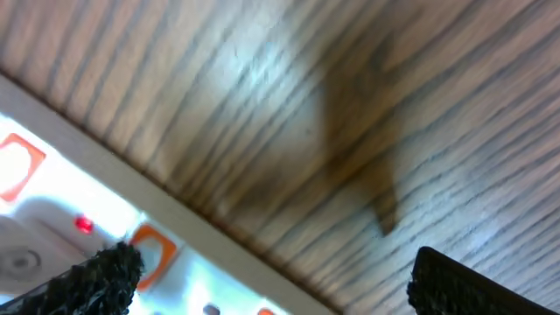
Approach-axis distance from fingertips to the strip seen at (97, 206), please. 1.1 centimetres
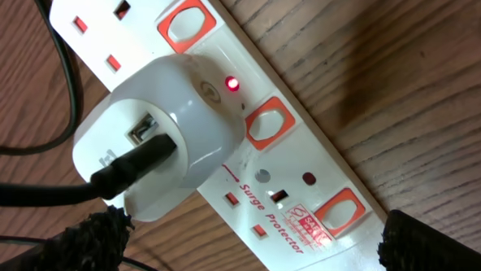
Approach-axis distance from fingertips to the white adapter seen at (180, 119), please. 0.8 centimetres
